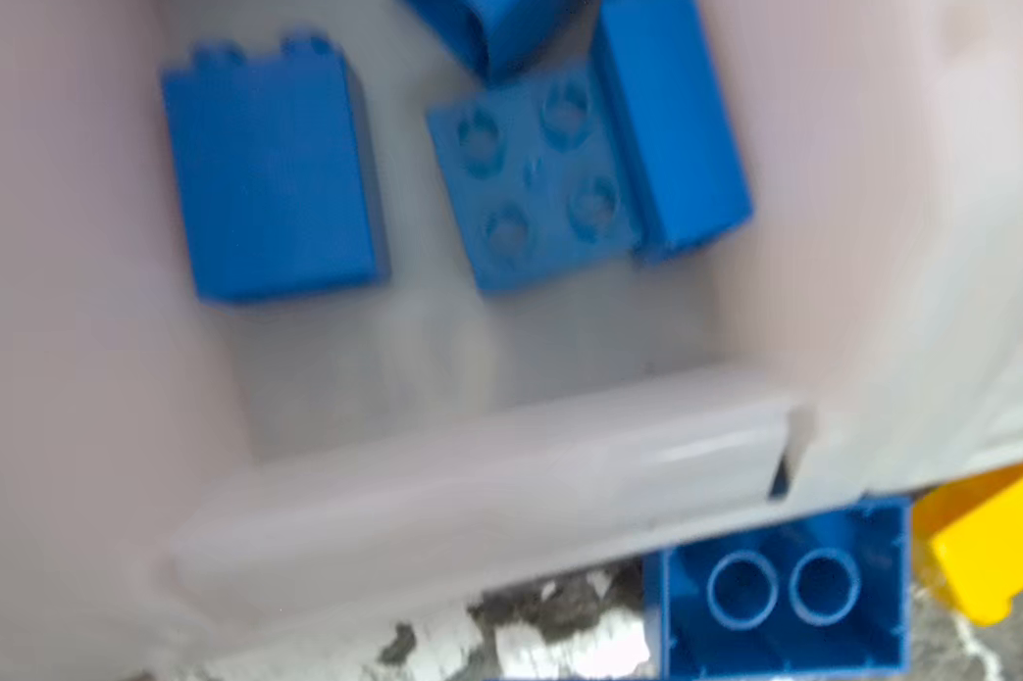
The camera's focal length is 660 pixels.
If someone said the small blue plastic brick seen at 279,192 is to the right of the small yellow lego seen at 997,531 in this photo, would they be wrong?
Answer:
Yes.
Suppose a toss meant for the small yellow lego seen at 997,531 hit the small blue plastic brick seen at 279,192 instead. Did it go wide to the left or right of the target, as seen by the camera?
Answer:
Left.
